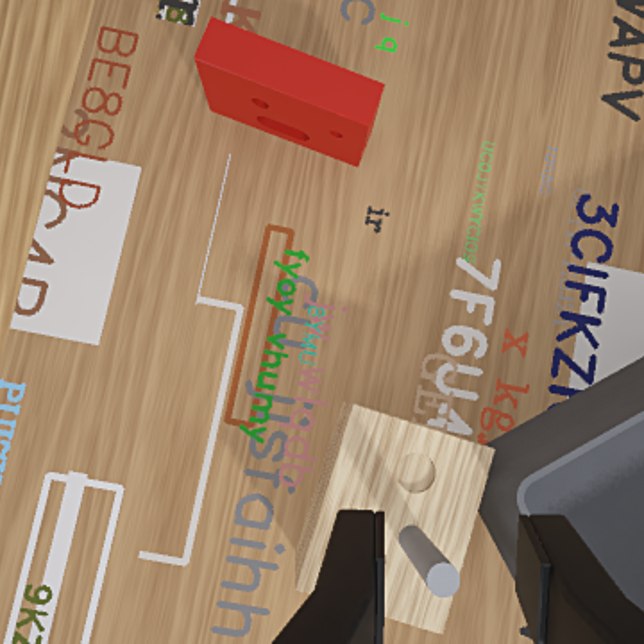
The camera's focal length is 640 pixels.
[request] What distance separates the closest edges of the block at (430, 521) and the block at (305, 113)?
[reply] 128 millimeters
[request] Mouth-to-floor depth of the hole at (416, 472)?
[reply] 4 millimeters
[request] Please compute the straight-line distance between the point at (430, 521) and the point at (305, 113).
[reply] 196 millimeters
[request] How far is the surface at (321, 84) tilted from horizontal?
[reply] 0 deg
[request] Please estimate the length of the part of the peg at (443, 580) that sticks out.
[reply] 61 millimeters
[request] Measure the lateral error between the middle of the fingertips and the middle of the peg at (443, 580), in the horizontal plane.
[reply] 34 millimeters
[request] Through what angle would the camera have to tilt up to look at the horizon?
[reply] 83 deg
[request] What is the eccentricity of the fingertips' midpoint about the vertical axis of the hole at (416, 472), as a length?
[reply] 19 millimeters
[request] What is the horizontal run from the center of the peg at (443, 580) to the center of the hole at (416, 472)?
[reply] 27 millimeters
